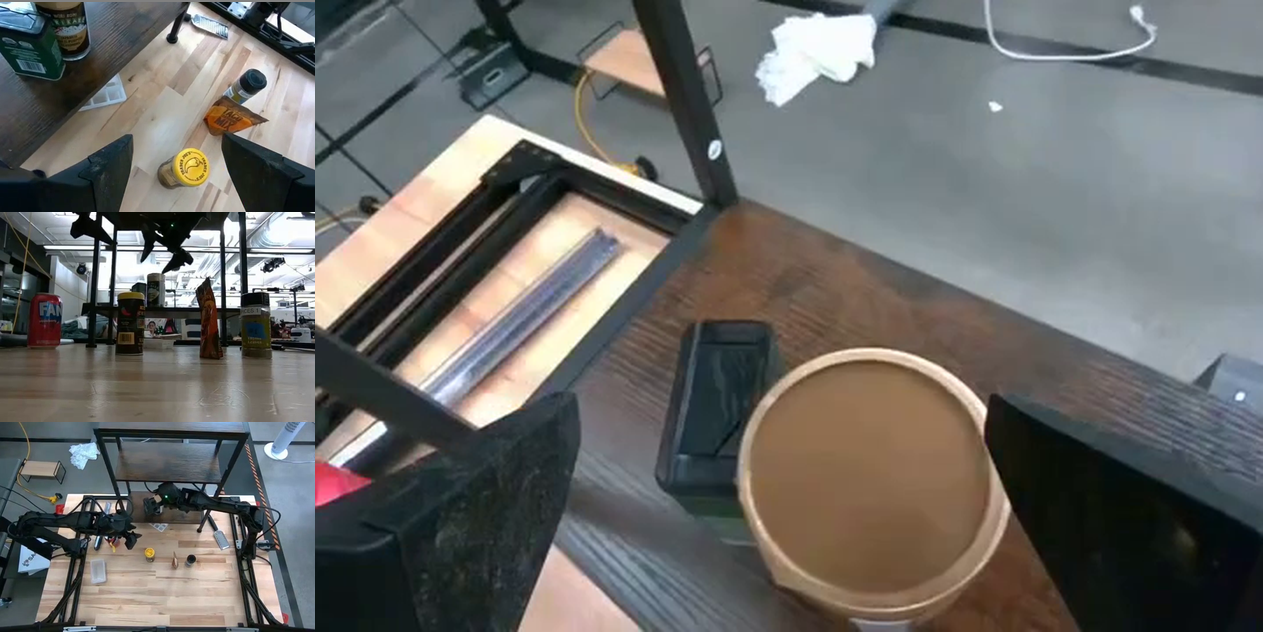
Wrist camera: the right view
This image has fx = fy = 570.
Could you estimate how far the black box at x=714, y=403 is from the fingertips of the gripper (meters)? The gap is 0.070 meters.
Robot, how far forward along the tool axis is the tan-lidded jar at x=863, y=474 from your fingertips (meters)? 0.010 meters ahead.
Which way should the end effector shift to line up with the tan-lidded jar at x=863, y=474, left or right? It's right for the tan-lidded jar at x=863, y=474.
